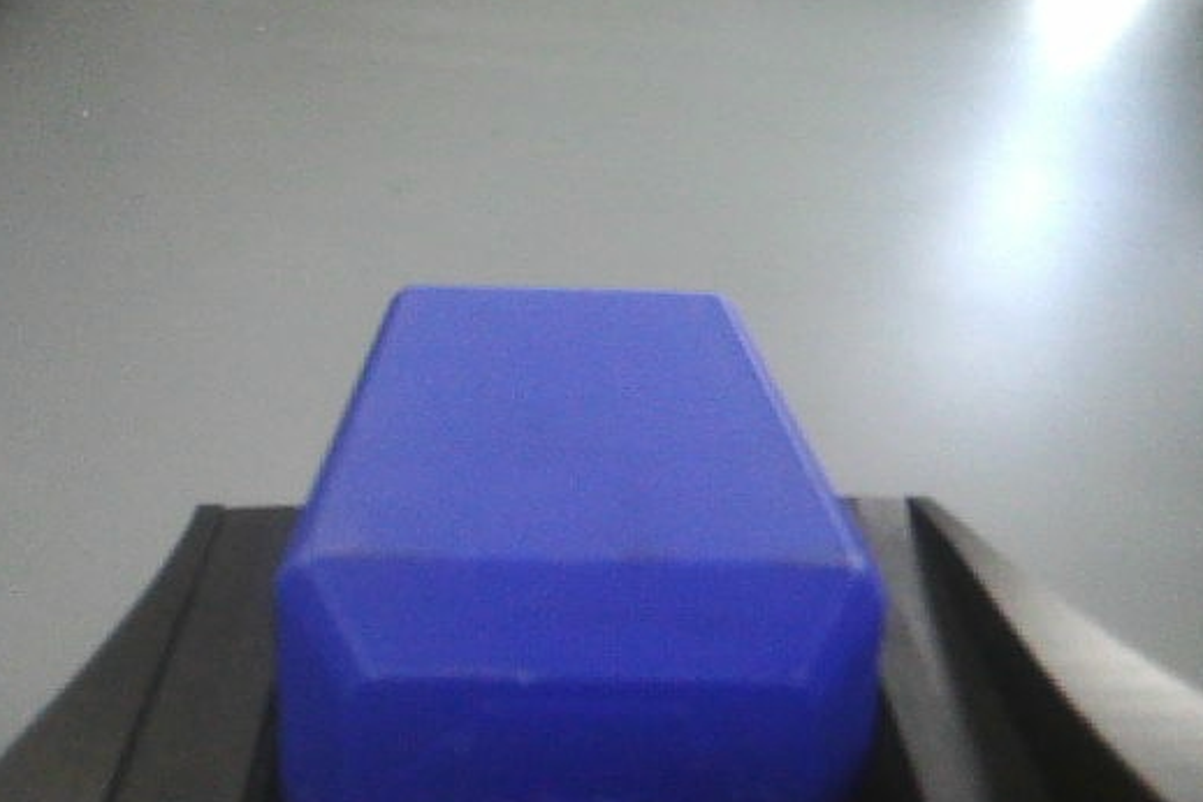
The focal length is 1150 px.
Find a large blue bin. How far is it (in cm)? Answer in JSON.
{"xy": [582, 601], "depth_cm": 8.0}
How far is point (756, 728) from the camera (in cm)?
7.6
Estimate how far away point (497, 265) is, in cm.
168.1
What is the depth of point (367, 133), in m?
1.94
